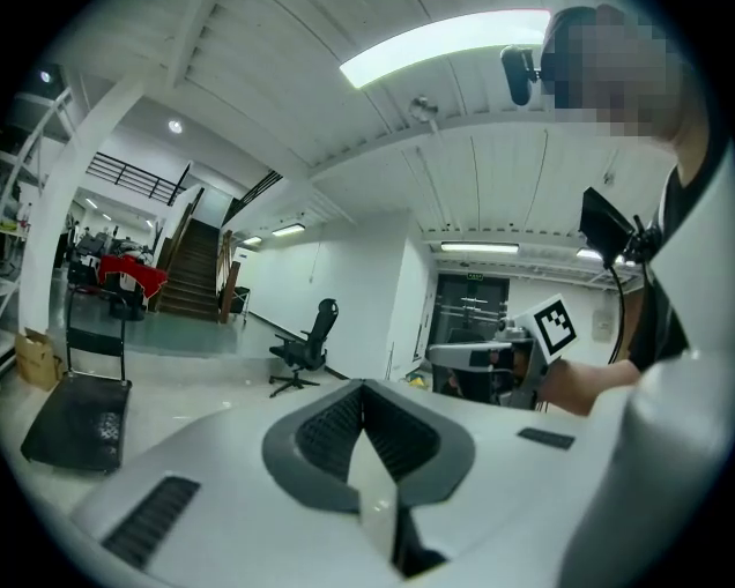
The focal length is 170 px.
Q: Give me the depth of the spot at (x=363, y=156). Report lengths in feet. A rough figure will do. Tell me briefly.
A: Close to 5 ft.
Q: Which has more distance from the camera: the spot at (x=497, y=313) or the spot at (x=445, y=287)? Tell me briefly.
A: I'd go with the spot at (x=445, y=287).
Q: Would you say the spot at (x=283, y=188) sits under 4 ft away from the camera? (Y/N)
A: N
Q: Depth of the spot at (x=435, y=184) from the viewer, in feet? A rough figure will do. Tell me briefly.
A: Somewhere near 6 ft.
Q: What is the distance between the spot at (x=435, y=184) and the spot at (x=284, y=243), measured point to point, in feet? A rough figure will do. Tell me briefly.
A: My estimate is 13 ft.
